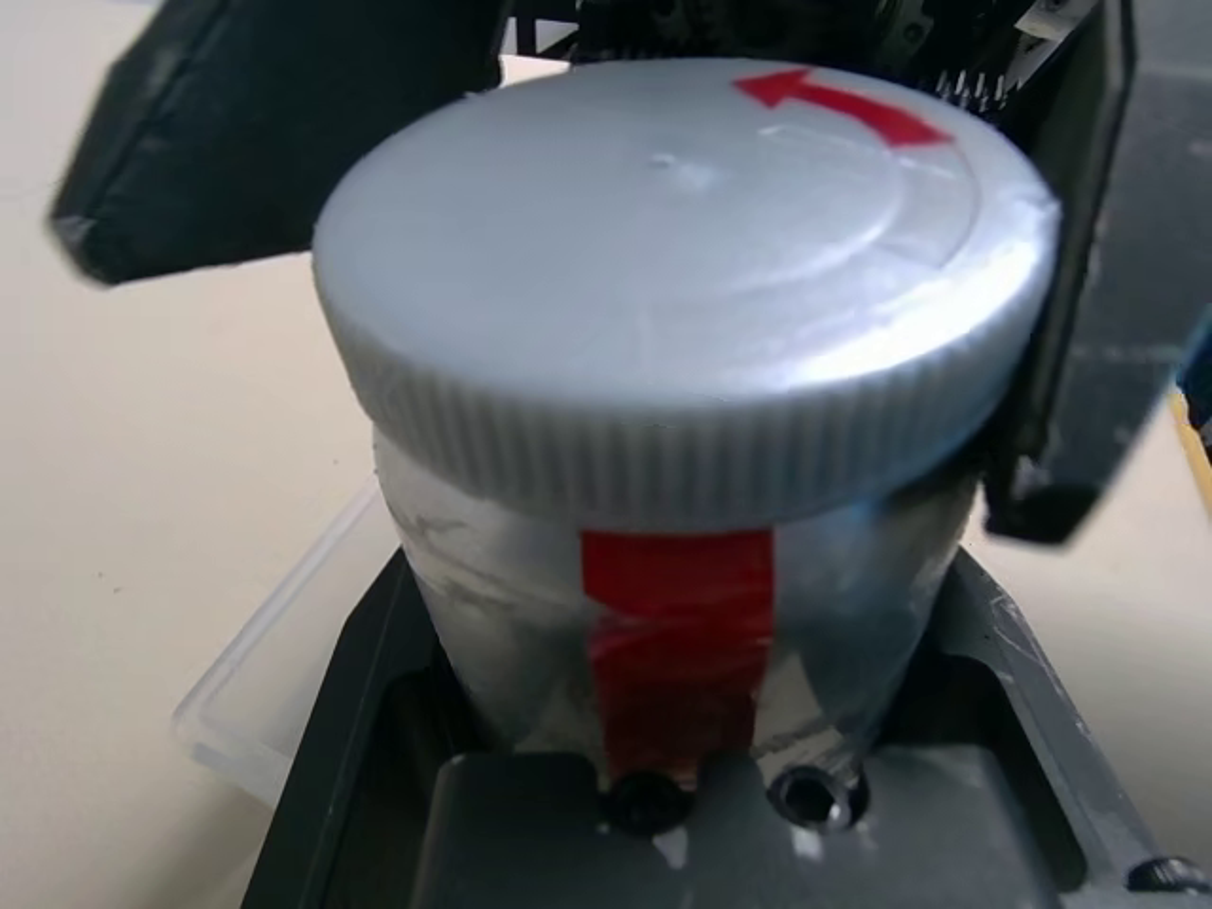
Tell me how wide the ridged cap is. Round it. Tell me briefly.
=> 2 in wide.
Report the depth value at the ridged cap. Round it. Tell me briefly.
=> 2 in from the camera.
